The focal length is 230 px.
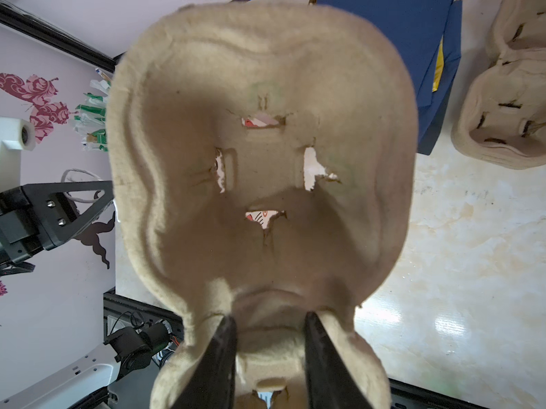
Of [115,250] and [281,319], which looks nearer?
[281,319]

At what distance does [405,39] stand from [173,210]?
39.8cm

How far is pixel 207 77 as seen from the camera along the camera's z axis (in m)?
0.08

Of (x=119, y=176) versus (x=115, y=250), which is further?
(x=115, y=250)

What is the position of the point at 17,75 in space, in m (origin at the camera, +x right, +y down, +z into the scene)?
(-0.679, -0.322, 0.584)

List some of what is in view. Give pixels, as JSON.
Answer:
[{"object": "beige pulp cup carrier", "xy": [263, 158]}]

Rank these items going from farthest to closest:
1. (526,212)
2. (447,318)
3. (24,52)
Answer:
1. (24,52)
2. (447,318)
3. (526,212)

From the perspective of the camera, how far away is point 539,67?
0.833 feet

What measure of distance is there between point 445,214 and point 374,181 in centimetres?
35.4

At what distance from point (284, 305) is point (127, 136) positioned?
0.263 feet

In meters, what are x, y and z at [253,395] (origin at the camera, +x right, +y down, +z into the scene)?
(-0.009, 0.080, 0.106)

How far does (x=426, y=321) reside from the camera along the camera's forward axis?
37.2cm

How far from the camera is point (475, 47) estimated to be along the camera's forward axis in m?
0.33

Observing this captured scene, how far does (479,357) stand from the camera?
344mm

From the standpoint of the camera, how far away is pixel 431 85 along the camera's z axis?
0.953ft

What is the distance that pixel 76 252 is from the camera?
716mm

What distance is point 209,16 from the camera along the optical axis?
0.07 m

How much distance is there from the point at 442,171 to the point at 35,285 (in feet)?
3.26
